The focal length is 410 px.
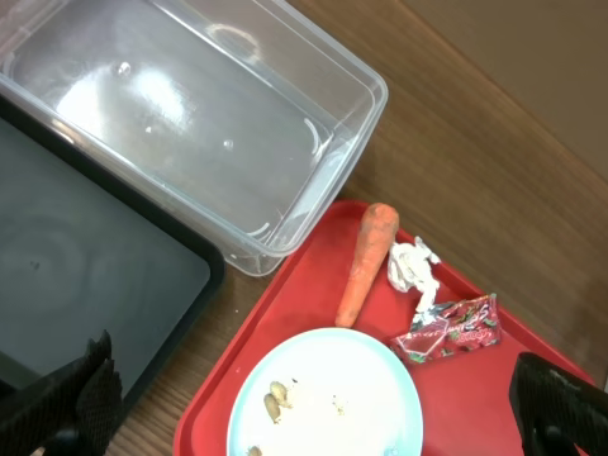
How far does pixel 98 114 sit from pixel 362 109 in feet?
0.79

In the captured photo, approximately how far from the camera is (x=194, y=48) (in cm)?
41.6

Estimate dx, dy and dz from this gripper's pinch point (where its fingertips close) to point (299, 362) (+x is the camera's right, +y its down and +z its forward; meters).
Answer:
(-0.006, 0.090, 0.282)

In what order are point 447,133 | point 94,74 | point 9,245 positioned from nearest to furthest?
point 9,245
point 94,74
point 447,133

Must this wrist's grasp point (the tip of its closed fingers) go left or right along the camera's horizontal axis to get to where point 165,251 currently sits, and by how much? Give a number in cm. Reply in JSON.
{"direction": "left", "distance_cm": 12.6}

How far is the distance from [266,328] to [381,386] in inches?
4.90

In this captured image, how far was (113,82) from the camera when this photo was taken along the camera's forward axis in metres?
0.39

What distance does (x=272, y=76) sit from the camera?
1.394ft

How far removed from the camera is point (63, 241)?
0.35m

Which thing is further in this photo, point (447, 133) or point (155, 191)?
point (447, 133)

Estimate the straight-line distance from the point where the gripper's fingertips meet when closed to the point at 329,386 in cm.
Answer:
30.8

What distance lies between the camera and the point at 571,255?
20.07 inches

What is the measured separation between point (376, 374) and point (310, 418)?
74 millimetres

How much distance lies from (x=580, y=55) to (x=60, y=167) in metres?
0.54

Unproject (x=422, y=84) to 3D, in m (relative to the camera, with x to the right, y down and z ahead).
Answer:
(0.144, -0.174, 0.494)

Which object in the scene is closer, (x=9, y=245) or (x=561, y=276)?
(x=9, y=245)

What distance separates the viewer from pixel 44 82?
373mm

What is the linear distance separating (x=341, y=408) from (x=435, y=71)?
0.40m

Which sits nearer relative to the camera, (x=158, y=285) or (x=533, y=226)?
(x=158, y=285)

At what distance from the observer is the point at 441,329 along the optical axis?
421mm

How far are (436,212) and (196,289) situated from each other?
274 millimetres

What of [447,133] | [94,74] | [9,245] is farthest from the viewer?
[447,133]

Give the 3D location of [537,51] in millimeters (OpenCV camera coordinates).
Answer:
(270, -204, 463)

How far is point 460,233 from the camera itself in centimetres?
46.8

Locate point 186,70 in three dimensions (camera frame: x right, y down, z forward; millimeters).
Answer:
(-116, -156, 410)

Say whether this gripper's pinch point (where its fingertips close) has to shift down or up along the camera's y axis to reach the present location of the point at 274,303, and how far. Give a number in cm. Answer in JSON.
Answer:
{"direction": "down", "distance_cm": 3.7}

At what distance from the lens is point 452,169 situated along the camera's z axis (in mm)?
483
